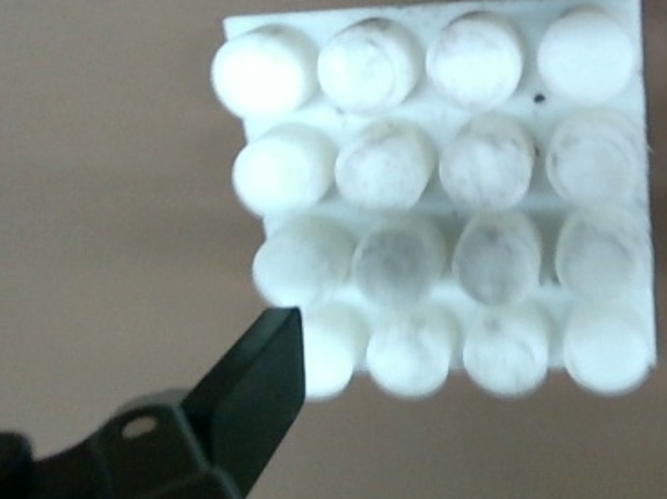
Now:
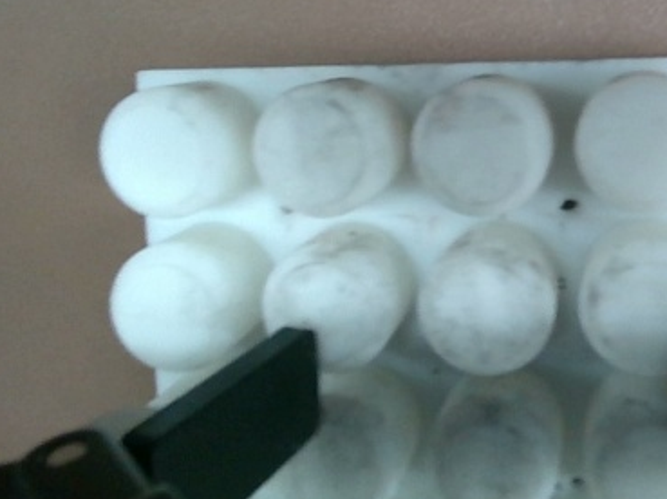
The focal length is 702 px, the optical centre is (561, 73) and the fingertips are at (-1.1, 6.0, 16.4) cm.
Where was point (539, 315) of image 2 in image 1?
[520, 174]
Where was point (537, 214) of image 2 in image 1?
[517, 105]
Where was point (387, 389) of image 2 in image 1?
[422, 227]
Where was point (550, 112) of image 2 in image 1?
[520, 39]
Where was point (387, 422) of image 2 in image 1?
[425, 247]
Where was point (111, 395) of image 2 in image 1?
[239, 233]
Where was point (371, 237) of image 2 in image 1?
[403, 127]
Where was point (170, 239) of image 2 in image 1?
[267, 134]
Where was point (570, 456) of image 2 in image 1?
[546, 262]
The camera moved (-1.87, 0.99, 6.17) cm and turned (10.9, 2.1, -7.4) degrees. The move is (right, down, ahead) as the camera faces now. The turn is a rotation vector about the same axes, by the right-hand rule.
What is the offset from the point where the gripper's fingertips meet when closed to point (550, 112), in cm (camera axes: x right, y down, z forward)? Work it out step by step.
In image 1: (520, 39)
Lens distortion: small
Corrected for the turn = (520, 39) rotated by (-10.9, -2.1, 7.4) degrees = (490, 166)
Disparity in x = 490 - 550 = -60 px
Pixels from centre = 490 - 561 = -71 px
Depth = (focal length * move right - pixels from centre * move ahead) / disparity = (702 * (-1.87) - (-71) * 6.17) / (-60) = (-1312.74 - (-438.07)) / (-60) = -874.67 / (-60) = 14.6 cm
Right of the camera = (x - centre x) * depth / focal length = (550 - 561) * 14.6 / 702 = -0.2 cm
Down from the camera = (y - centre y) * depth / focal length = (112 - 73) * 14.6 / 702 = 0.8 cm
Offset = (right, down, depth) - fingertips = (-0.2, 0.8, 14.6) - (-1.1, 6.0, 16.4) = (0.9, -5.2, -1.8) cm
Between the fingers? no
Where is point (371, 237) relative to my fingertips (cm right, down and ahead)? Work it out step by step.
In image 1: (403, 127)
Lens distortion: too large to triangulate
Estimated depth ≈ 14.9 cm
Right of the camera = (x - centre x) * depth / focal length = (371 - 561) * 14.9 / 702 = -4.0 cm
Down from the camera = (y - centre y) * depth / focal length = (237 - 73) * 14.9 / 702 = 3.5 cm
Offset = (right, down, depth) - fingertips = (-4.0, 3.5, 14.9) - (-1.1, 6.0, 16.4) = (-2.9, -2.5, -1.5) cm
Between the fingers? no
